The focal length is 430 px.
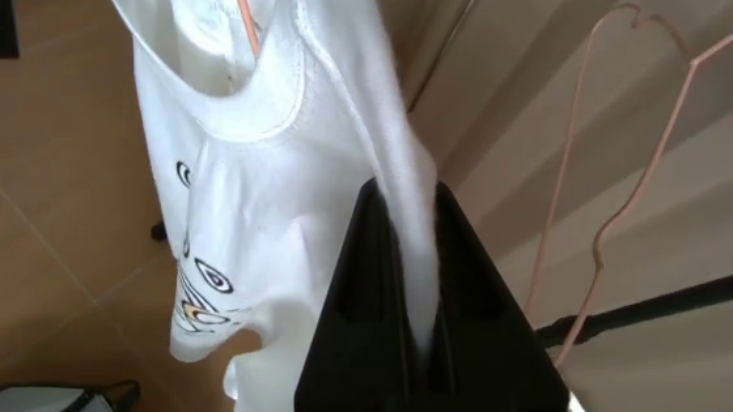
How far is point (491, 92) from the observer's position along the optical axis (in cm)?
84.7

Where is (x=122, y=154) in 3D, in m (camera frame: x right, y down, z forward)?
(-0.706, -0.148, 1.219)

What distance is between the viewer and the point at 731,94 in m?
0.571

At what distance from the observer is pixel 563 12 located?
0.658 meters

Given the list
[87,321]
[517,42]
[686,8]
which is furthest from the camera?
[87,321]

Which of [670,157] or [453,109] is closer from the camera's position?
[670,157]

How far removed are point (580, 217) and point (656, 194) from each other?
165mm

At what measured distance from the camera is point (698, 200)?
686mm

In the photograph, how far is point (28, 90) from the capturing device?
120.8cm

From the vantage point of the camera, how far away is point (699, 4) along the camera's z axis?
0.534 m

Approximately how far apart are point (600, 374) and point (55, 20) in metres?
1.935

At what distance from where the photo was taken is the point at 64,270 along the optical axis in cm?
105.6

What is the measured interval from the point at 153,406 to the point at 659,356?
3.900 feet

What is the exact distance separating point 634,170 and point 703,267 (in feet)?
0.724

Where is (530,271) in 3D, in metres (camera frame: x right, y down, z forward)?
(0.427, 0.170, 1.087)

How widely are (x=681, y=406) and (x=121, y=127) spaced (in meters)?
1.664

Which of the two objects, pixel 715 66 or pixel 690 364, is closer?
pixel 715 66

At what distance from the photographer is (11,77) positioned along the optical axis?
120.9cm

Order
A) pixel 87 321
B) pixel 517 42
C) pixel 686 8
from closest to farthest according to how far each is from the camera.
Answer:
1. pixel 686 8
2. pixel 517 42
3. pixel 87 321

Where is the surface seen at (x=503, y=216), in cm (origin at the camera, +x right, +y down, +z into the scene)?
(33.9, 2.6, 103.9)

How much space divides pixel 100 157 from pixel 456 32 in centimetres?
102.6

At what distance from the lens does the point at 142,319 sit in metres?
1.069

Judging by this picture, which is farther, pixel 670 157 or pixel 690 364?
pixel 690 364
